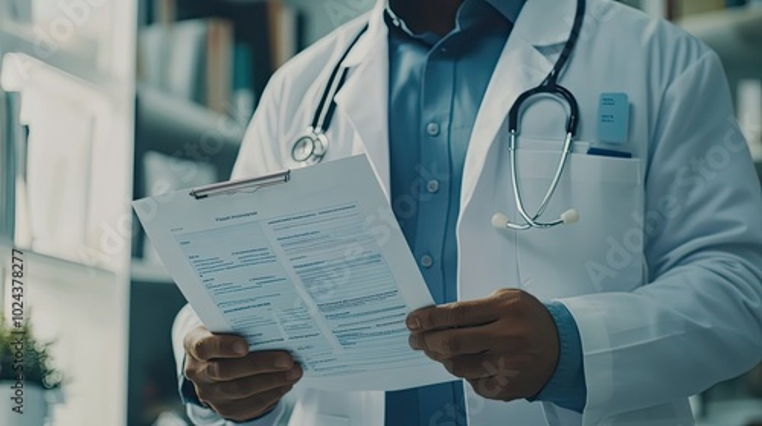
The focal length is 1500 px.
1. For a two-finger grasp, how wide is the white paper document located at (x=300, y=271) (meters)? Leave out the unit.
0.202
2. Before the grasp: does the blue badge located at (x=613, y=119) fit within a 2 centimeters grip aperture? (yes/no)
no
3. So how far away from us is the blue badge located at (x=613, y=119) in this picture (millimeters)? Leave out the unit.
1508
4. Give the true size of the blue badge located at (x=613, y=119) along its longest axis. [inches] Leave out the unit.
2.0
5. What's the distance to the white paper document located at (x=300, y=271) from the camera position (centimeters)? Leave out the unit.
136.2
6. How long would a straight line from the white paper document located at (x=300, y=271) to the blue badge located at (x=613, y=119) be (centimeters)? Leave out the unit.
37.0
